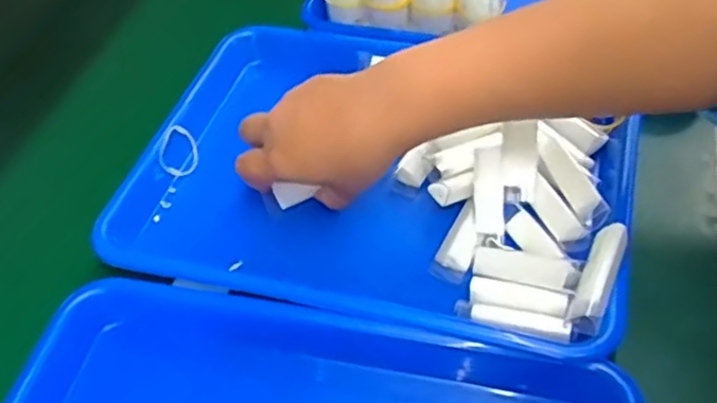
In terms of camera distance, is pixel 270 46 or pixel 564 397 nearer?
pixel 564 397

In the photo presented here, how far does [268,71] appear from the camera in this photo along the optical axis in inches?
22.59

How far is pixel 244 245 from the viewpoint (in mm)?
455

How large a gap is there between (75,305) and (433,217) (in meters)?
0.227

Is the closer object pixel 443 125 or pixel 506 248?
pixel 443 125

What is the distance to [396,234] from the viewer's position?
0.454m

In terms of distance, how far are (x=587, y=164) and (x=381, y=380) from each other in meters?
0.204

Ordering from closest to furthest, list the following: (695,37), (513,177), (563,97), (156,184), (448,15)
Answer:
(695,37) < (563,97) < (513,177) < (156,184) < (448,15)

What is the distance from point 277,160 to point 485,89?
131 millimetres

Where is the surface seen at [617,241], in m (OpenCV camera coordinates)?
(0.145, 0.022, 0.383)

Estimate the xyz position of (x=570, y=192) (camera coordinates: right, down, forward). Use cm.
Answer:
(13.5, -0.6, 43.6)

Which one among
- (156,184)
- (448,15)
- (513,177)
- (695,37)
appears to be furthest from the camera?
(448,15)

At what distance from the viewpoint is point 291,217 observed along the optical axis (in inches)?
18.45

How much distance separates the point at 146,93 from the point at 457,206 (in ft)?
2.859

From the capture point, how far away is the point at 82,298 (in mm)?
407

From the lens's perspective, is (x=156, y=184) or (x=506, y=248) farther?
(x=156, y=184)

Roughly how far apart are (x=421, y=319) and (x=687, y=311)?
168mm

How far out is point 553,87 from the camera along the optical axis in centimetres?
35.0

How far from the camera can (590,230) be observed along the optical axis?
422 mm

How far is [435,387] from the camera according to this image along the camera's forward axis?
382mm

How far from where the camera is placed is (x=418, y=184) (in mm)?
473

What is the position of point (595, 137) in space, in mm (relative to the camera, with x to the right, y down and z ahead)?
(165, -45, 476)

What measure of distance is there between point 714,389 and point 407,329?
0.169 meters
